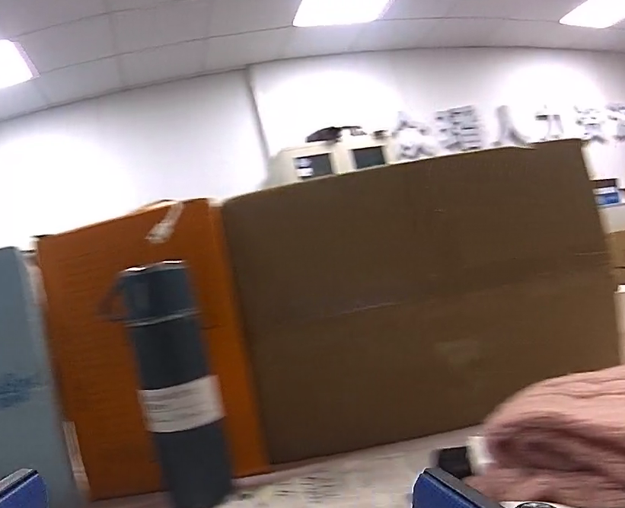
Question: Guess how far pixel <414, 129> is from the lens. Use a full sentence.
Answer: In this image, the depth of pixel <414, 129> is roughly 4.41 meters.

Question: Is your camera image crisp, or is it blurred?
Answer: The image is somewhat blurred, with soft edges and unreadable small print.

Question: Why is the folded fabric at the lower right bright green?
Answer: The fabric at the lower right is actually pink, not green.

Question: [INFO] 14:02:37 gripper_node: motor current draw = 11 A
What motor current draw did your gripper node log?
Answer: 11 A

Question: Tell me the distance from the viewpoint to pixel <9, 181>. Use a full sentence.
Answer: Pixel <9, 181> lies at roughly 3.74 meters from the camera.

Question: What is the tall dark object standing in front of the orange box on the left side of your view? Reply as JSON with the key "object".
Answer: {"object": "flask"}

